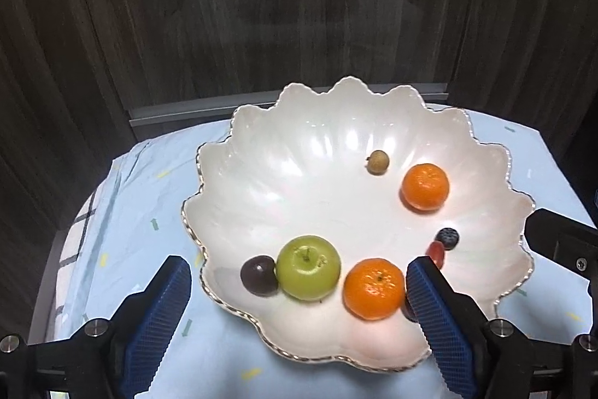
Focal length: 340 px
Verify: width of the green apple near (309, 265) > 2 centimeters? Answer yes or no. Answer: yes
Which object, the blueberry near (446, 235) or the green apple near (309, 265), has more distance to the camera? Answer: the blueberry
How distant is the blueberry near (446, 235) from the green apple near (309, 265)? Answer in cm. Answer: 13.1 centimeters
